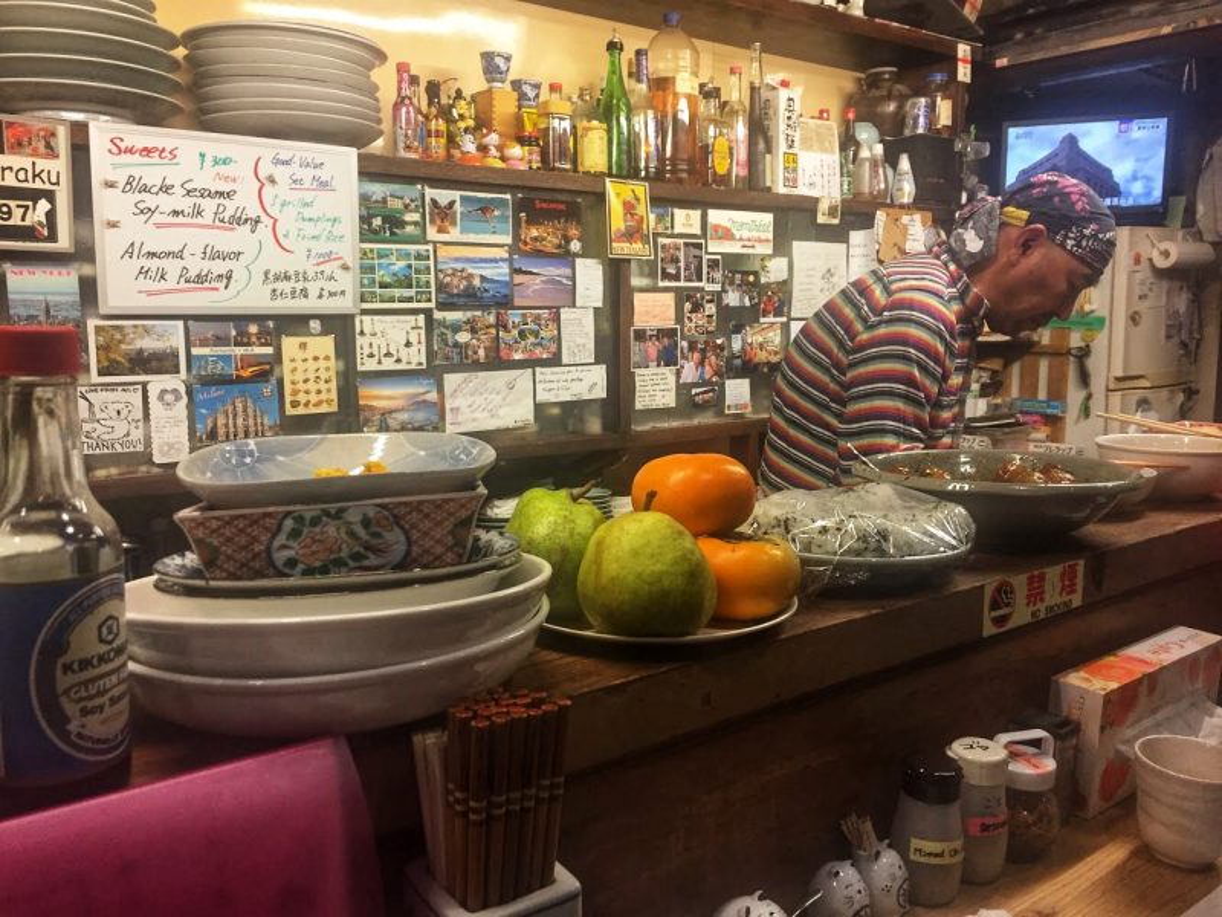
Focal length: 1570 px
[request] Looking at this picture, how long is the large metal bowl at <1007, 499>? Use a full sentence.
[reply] From one end to the other, the large metal bowl at <1007, 499> is roughly 0.28 meters.
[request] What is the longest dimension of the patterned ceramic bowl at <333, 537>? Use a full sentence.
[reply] Judging from the image, the patterned ceramic bowl at <333, 537> is about 0.21 meters long.
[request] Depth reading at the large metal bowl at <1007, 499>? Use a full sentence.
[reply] The picture puts the large metal bowl at <1007, 499> at a depth of 1.56 meters.
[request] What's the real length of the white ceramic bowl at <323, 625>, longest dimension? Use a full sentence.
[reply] The length of the white ceramic bowl at <323, 625> is about 0.29 meters.
